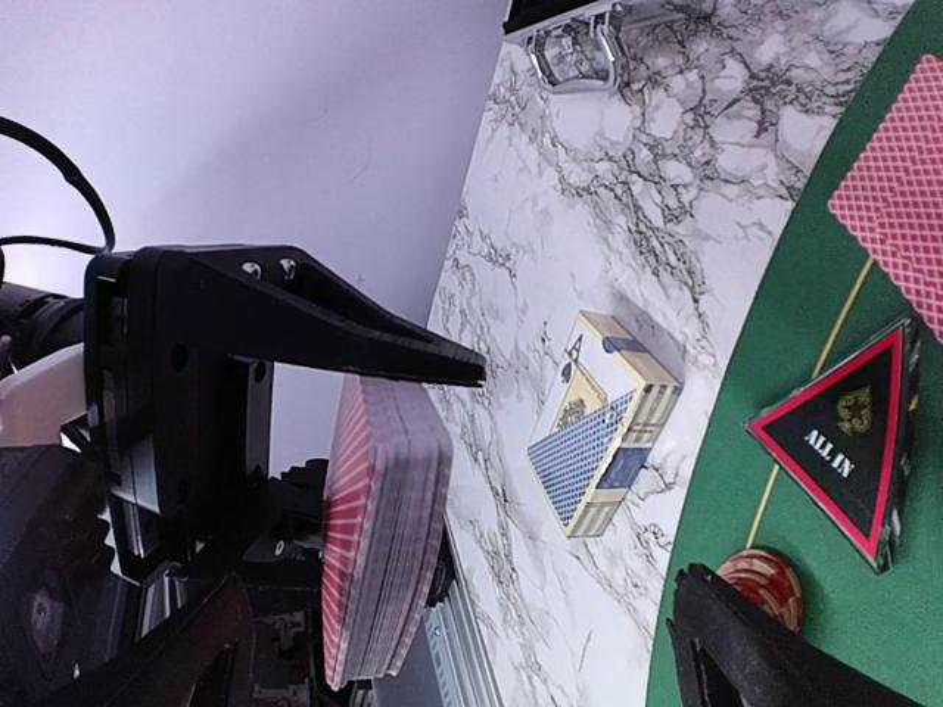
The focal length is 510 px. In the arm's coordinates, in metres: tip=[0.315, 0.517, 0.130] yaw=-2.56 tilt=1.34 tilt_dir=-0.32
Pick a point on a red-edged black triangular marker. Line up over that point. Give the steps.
Red-edged black triangular marker: at (840, 433)
Where the gripper would land: (465, 606)
Offset right in the image ≈ 0.032 m
Offset up in the image ≈ 0.032 m
Image right, in the arm's axes = (cos(yaw), sin(yaw)) = (cos(-2.56), sin(-2.56)) = (-0.836, -0.549)
Image up, in the arm's axes = (-sin(yaw), cos(yaw)) = (0.549, -0.836)
Move = offset right × image right + offset up × image up = 0.032 × (-0.836, -0.549) + 0.032 × (0.549, -0.836) = (-0.009, -0.044) m
Target = tip + move = (0.315, 0.517) + (-0.009, -0.044) = (0.306, 0.473) m
Length of the move = √((-0.009)² + (-0.044)²) = 0.045 m
Lined up to begin with (within 0.02 m)? 0.045 ≥ 0.02, so no
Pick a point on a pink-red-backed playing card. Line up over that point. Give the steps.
Pink-red-backed playing card: at (889, 199)
Where the gripper would land: (465, 606)
Offset right in the image ≈ 0.069 m
Offset up in the image ≈ 0.090 m
Image right, in the arm's axes = (cos(yaw), sin(yaw)) = (cos(-2.56), sin(-2.56)) = (-0.836, -0.549)
Image up, in the arm's axes = (-sin(yaw), cos(yaw)) = (0.549, -0.836)
Move = offset right × image right + offset up × image up = 0.069 × (-0.836, -0.549) + 0.090 × (0.549, -0.836) = (-0.008, -0.113) m
Target = tip + move = (0.315, 0.517) + (-0.008, -0.113) = (0.307, 0.404) m
Length of the move = √((-0.008)² + (-0.113)²) = 0.113 m
Lined up to begin with (within 0.02 m)? 0.113 ≥ 0.02, so no
